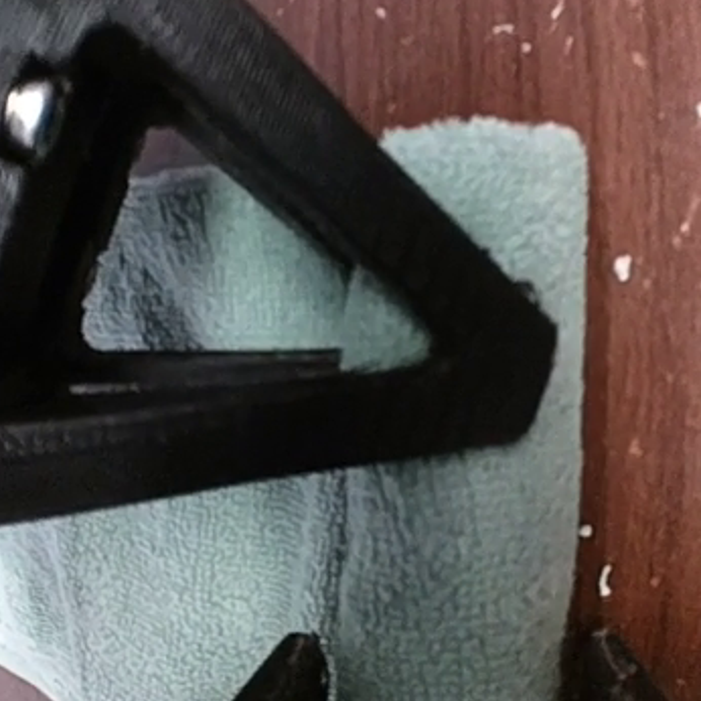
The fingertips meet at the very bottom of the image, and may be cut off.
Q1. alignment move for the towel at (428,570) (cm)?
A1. 0.3 cm left, then 1.8 cm up

